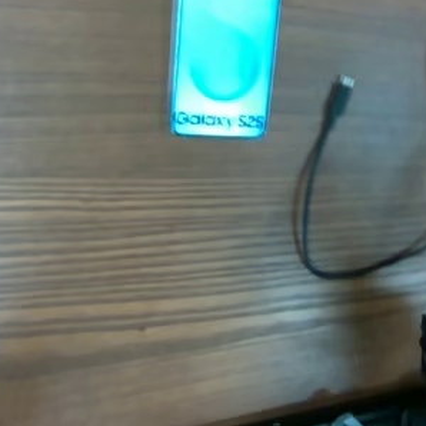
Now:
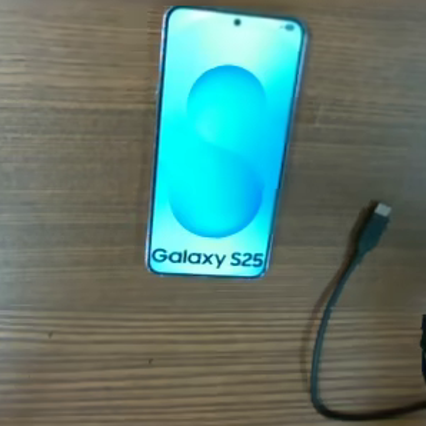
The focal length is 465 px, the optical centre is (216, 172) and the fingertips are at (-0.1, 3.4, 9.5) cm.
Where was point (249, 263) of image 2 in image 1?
[252, 125]
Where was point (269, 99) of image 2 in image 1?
out of view
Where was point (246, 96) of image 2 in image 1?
out of view
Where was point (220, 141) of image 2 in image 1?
[227, 18]
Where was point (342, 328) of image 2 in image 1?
[322, 190]
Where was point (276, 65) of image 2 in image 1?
out of view
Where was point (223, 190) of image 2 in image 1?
[230, 60]
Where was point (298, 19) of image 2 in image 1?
out of view
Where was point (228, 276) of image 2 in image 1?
[236, 137]
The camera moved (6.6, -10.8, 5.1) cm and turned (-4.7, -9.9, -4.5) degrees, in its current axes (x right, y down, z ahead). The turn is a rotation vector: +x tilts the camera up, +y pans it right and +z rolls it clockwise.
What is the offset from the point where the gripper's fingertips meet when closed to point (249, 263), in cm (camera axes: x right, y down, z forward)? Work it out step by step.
Same point in image 1: (252, 125)
Lens distortion: small
With the camera's turn undone = (252, 125) rotated by (4.7, 9.9, 4.5) degrees = (341, 90)
Shift in y = 90 - 263 = -173 px
Pixels from centre = 90 - 172 = -82 px
Depth = (focal length · move down - pixels from centre · move ahead) / shift = (465 · (-10.8) - (-82) · 5.1) / (-173) = (-5022 - (-418.2)) / (-173) = -4603.8 / (-173) = 26.6 cm
Right of the camera = (x - centre x) · depth / focal length = (249 - 216) · 26.6 / 465 = 1.9 cm
Down from the camera = (y - centre y) · depth / focal length = (263 - 172) · 26.6 / 465 = 5.2 cm
Offset = (right, down, depth) - fingertips = (1.9, 5.2, 26.6) - (-0.1, 3.4, 9.5) = (2.0, 1.8, 17.1) cm
Would closing now pinch that exact spot? no
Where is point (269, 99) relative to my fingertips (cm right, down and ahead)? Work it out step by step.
Same point in image 1: out of view, so can't triangulate
Depth ≈ 23.8 cm
Right of the camera = (x - centre x) · depth / focal length = (269 - 216) · 23.8 / 465 = 2.7 cm
Down from the camera = (y - centre y) · depth / focal length = (99 - 172) · 23.8 / 465 = -3.7 cm
Offset = (right, down, depth) - fingertips = (2.7, -3.7, 23.8) - (-0.1, 3.4, 9.5) = (2.8, -7.1, 14.3) cm
Would closing now pinch that exact spot? no
